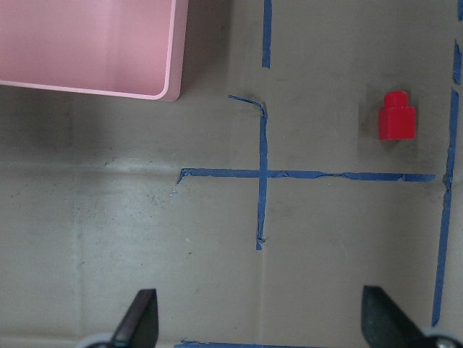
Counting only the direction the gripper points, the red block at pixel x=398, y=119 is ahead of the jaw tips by 24.8 cm.
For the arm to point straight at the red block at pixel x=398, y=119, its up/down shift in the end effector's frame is 9.5 cm up.
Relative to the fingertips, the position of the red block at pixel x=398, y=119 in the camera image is higher.
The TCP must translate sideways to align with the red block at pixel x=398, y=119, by 18.2 cm to the right.
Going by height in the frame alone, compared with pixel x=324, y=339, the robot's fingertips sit higher.
